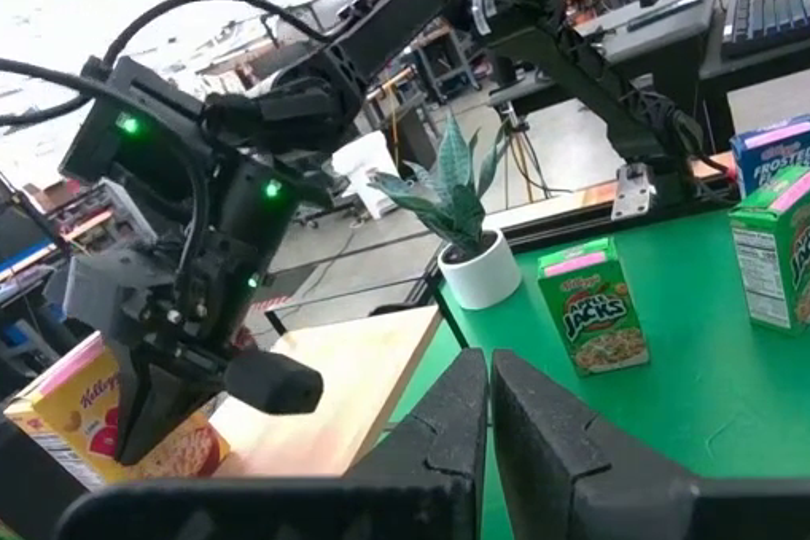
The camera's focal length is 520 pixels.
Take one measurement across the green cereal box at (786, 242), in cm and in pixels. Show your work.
Actual span ≈ 13.5 cm
Edges: (777, 175), (800, 331)
Apparent span = √((800 − 777)² + (331 − 175)²) = 158 px
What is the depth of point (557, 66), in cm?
52.3
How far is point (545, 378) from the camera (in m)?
0.090
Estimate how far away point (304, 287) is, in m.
3.843
